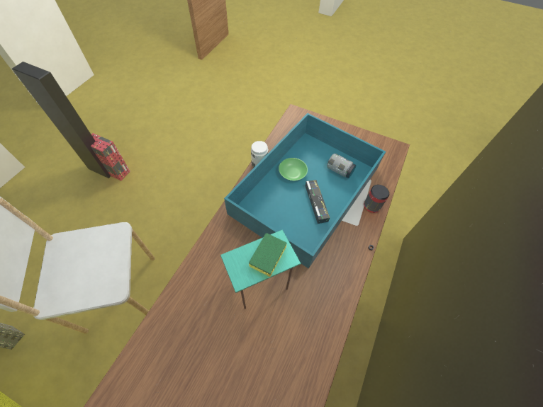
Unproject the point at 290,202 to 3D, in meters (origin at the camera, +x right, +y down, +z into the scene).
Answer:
(0.083, -0.003, 1.302)

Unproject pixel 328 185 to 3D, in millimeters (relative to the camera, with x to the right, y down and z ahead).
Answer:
(254, -82, 1357)

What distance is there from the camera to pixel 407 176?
7.989ft

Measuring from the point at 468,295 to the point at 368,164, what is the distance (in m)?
0.673

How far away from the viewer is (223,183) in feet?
7.716

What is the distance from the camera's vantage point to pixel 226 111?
278.6 cm

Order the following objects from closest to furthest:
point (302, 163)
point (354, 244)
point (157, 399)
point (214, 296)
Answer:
point (157, 399), point (214, 296), point (354, 244), point (302, 163)

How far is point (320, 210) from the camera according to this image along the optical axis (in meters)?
1.243

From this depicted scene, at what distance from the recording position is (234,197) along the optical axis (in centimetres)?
121.7

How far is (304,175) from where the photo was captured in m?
1.345

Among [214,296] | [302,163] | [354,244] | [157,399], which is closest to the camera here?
[157,399]

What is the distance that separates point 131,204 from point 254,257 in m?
1.683

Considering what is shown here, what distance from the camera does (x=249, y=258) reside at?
0.891 m

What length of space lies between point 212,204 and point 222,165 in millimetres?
373

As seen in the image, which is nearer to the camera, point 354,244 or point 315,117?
point 354,244

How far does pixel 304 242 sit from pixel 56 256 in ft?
4.105

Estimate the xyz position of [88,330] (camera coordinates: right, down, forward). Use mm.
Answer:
(-1063, 736, 1763)

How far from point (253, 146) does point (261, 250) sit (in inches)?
23.01

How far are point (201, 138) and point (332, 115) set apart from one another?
3.918 ft

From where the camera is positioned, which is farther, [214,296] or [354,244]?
[354,244]

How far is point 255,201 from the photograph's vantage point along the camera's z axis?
130.1 centimetres

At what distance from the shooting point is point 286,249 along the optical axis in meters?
0.910
